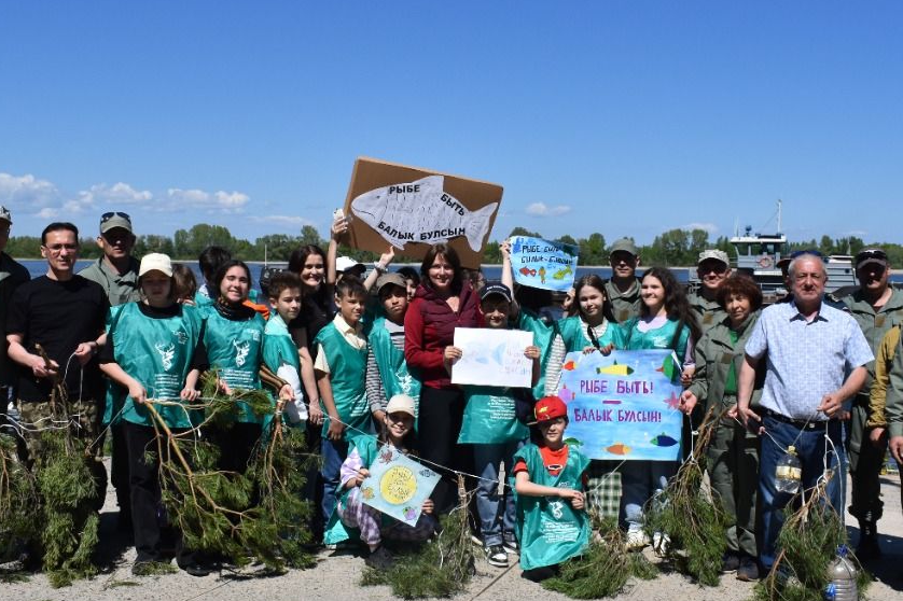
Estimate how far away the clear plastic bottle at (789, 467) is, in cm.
562.9
